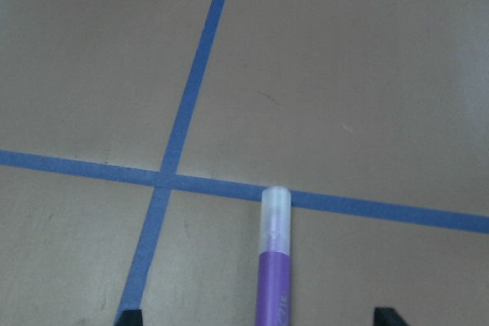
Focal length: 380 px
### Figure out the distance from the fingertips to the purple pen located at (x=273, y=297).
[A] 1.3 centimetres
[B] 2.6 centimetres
[A] 1.3 centimetres

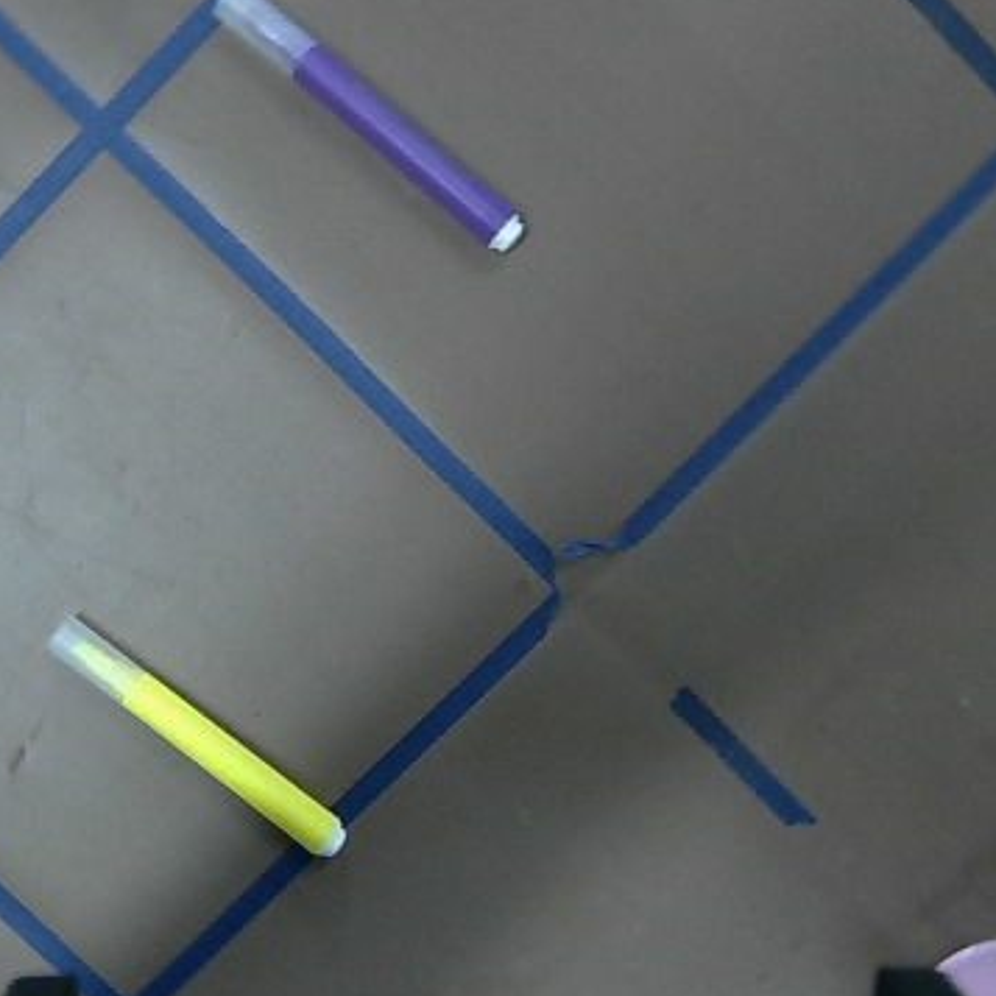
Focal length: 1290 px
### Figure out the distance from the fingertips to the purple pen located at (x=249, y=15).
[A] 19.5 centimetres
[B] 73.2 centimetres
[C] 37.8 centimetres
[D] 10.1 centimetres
[C] 37.8 centimetres

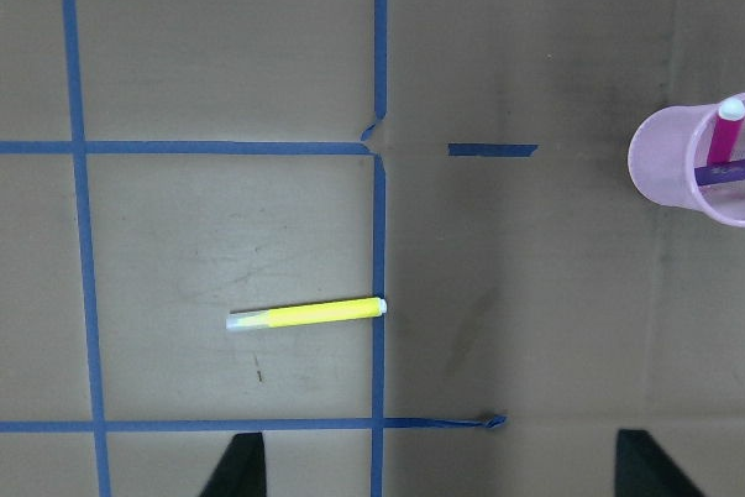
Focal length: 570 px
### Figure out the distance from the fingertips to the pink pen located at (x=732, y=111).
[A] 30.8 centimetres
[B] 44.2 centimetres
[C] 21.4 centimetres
[A] 30.8 centimetres

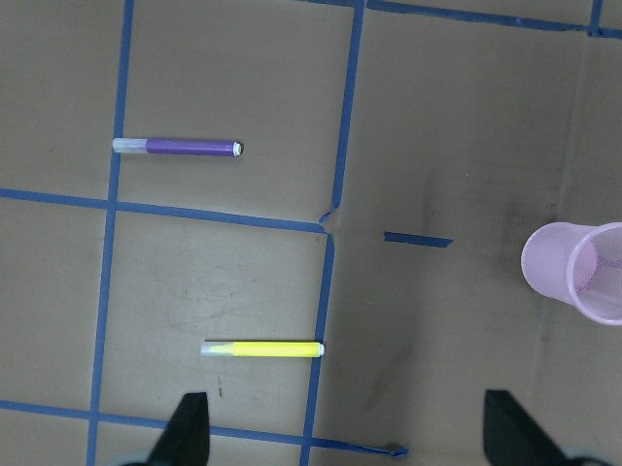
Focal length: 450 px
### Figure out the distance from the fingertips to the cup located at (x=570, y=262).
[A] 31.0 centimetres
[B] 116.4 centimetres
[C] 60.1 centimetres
[A] 31.0 centimetres

